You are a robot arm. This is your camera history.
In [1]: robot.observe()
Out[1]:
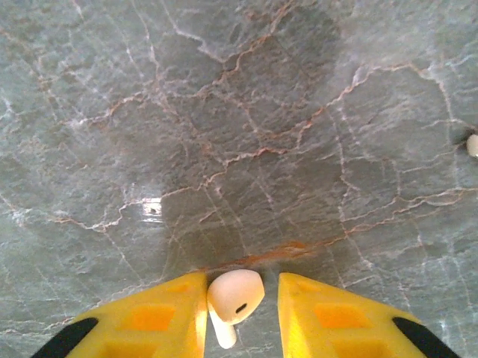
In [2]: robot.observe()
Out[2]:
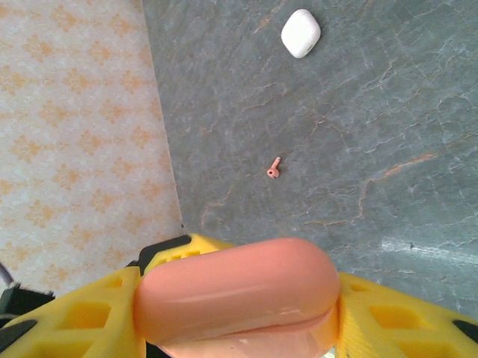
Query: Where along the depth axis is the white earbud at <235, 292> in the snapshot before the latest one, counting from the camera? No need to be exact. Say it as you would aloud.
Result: three inches
